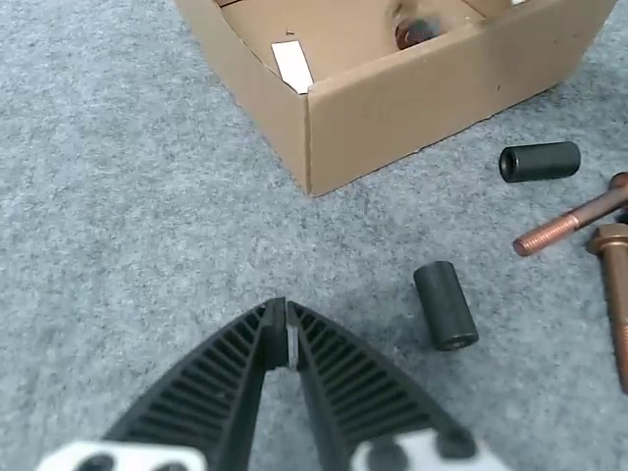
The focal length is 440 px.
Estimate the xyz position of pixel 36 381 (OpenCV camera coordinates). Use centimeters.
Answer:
(-11.3, 6.0, 18.2)

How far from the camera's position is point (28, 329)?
7.64 inches

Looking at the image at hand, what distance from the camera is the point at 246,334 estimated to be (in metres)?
0.112

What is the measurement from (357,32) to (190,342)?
0.752 feet

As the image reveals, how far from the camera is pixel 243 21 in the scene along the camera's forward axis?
1.005ft

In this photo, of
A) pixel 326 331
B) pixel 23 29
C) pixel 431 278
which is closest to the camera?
pixel 326 331

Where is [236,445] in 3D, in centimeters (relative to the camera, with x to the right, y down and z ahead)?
(-1.4, 4.0, 8.4)

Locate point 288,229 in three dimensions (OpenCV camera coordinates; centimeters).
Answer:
(-1.1, -0.3, 22.0)

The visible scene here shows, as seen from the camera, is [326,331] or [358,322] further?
[358,322]

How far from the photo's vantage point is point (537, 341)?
19.0 cm

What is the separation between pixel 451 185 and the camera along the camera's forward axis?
0.769 feet

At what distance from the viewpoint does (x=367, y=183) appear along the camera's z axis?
0.773 ft

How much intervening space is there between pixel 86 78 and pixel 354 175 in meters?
0.183

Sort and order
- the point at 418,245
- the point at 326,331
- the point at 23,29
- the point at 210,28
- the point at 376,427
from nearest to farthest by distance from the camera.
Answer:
the point at 376,427
the point at 326,331
the point at 418,245
the point at 210,28
the point at 23,29

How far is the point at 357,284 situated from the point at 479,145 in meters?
0.112

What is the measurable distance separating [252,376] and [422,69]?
0.503ft

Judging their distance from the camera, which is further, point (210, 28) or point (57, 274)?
point (210, 28)

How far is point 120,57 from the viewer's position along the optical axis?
0.951 feet

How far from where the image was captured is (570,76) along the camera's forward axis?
0.919ft

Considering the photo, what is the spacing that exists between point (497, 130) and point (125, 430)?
0.244 m

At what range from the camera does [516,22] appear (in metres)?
0.202

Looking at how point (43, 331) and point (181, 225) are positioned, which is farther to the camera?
point (181, 225)

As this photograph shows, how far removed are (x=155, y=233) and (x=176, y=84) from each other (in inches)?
4.29
